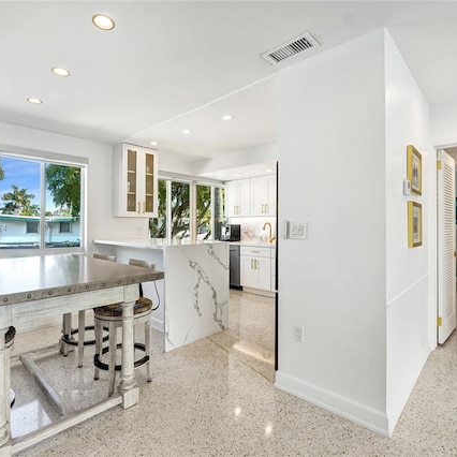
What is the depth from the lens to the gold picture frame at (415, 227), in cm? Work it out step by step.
Opposite edges: (414, 201), (415, 247)
Actual size across the line of sight ≈ 36.4 cm
Size in the image = √((415 − 414)² + (247 − 201)²) = 46 px
Focal length ≈ 310 px
Distance from the camera = focal length × actual size / size in the image = 310 × 36.4 / 46 = 245.3 cm
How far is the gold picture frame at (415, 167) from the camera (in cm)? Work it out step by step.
Opposite edges: (414, 146), (414, 194)
Actual size across the line of sight ≈ 37.8 cm
Size in the image = 194 − 146 = 48 px
Distance from the camera = focal length × actual size / size in the image = 310 × 37.8 / 48 = 244.1 cm
